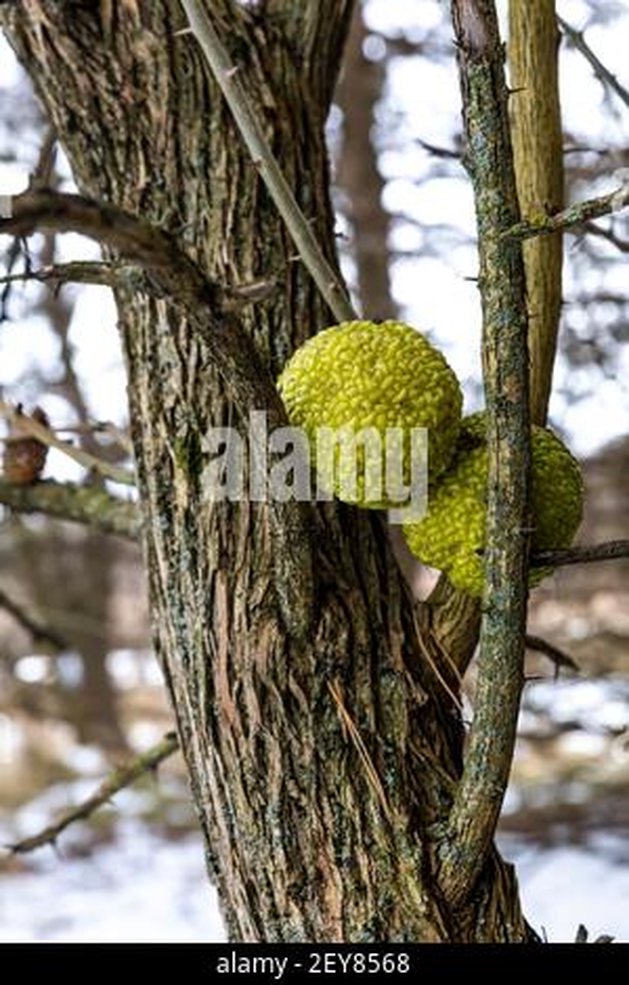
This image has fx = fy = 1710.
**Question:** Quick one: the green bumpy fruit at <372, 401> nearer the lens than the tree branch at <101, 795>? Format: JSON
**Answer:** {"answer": true}

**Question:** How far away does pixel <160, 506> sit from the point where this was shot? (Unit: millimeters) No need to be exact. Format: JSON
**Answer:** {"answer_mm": 1057}

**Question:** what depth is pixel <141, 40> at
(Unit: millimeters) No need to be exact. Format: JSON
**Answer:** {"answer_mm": 1110}

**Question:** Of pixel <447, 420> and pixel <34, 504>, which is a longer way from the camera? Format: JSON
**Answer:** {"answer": "pixel <34, 504>"}

